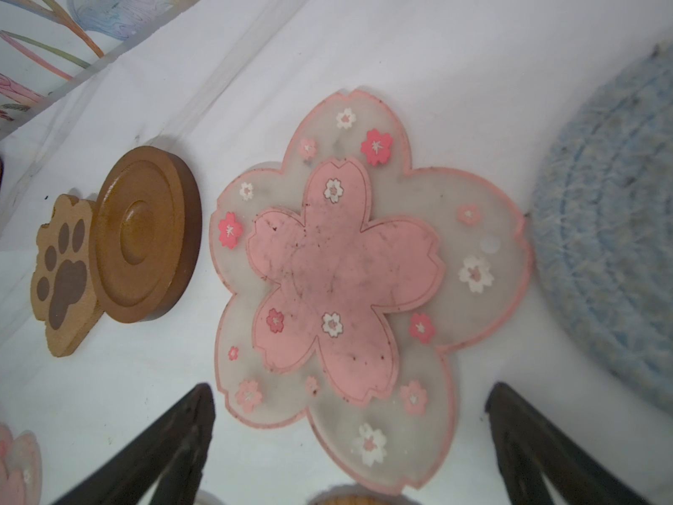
what sideways move puts the gripper in line with the pink flower at 377,144? (in meters) Just the number. Positive means right. Answer: 0.014
The gripper should point straight at the grey-blue round coaster at 649,197. How far must it move in each in-plane direction? (in meters) Just the number. Use signs: + is right and up. Answer: 0.086, 0.061
What up/down adjustment of the end effector, in its own frame, centers it on the pink flower at 377,144? (in meters) Just the number. Use signs: + is up. Answer: 0.066
